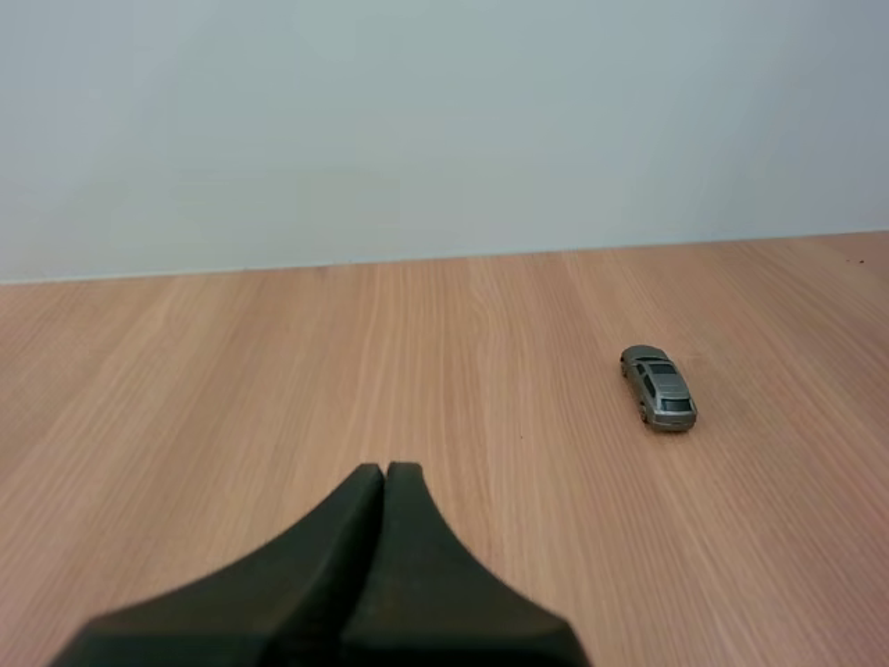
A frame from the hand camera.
How much is the width of the small grey toy car at <656, 388>? -> 28 mm
I want to know how far the small grey toy car at <656, 388> is from the camera. -> 300 mm
